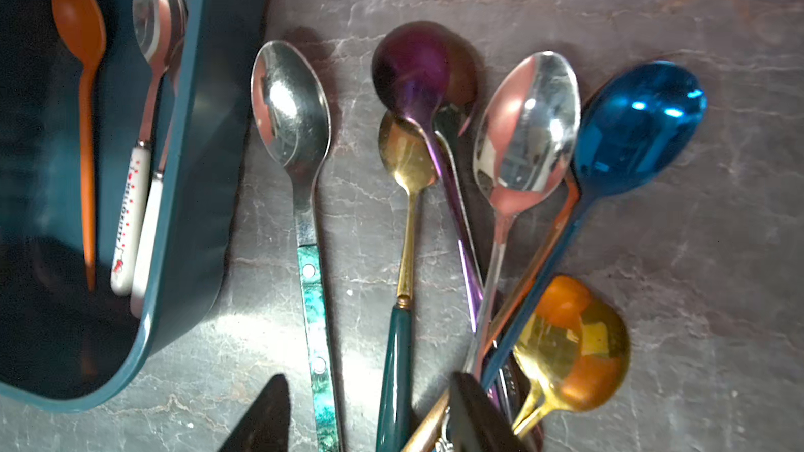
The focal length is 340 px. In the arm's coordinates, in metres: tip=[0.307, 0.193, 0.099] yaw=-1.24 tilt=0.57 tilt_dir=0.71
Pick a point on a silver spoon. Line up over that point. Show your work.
Silver spoon: pixel (291, 112)
Where the gripper would land: (406, 320)
Offset right in the image: about -0.057 m
Offset up in the image: about 0.097 m
Image right, in the arm's axes = (cos(yaw), sin(yaw)) = (cos(-1.24), sin(-1.24)) = (0.325, -0.946)
Image up, in the arm's axes = (-sin(yaw), cos(yaw)) = (0.946, 0.325)
Move = offset right * image right + offset up * image up = -0.057 * (0.325, -0.946) + 0.097 * (0.946, 0.325) = (0.073, 0.085) m
Target = tip + move = (0.307, 0.193) + (0.073, 0.085) = (0.380, 0.278) m
Length of the move = sqrt(0.073^2 + 0.085^2) = 0.112 m
Already lined up (within 0.02 m)? 0.112 >= 0.02, so no
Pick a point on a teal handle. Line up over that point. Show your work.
Teal handle: pixel (396, 381)
Where the gripper would land: (406, 320)
Offset right in the image: about -0.004 m
Offset up in the image: about -0.028 m
Image right, in the arm's axes = (cos(yaw), sin(yaw)) = (cos(-1.24), sin(-1.24)) = (0.325, -0.946)
Image up, in the arm's axes = (-sin(yaw), cos(yaw)) = (0.946, 0.325)
Move = offset right * image right + offset up * image up = -0.004 * (0.325, -0.946) + (-0.028) * (0.946, 0.325) = (-0.028, -0.005) m
Target = tip + move = (0.307, 0.193) + (-0.028, -0.005) = (0.279, 0.188) m
Length of the move = sqrt((-0.028)^2 + (-0.005)^2) = 0.028 m
Already lined up (within 0.02 m)? 0.028 >= 0.02, so no
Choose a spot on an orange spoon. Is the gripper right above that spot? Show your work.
Orange spoon: pixel (78, 17)
Where the gripper would land: (406, 320)
Offset right in the image: about -0.196 m
Offset up in the image: about 0.157 m
Image right, in the arm's axes = (cos(yaw), sin(yaw)) = (cos(-1.24), sin(-1.24)) = (0.325, -0.946)
Image up, in the arm's axes = (-sin(yaw), cos(yaw)) = (0.946, 0.325)
Move = offset right * image right + offset up * image up = -0.196 * (0.325, -0.946) + 0.157 * (0.946, 0.325) = (0.085, 0.236) m
Target = tip + move = (0.307, 0.193) + (0.085, 0.236) = (0.392, 0.429) m
Length of the move = sqrt(0.085^2 + 0.236^2) = 0.251 m
Lined up (within 0.02 m)? 0.251 >= 0.02, so no
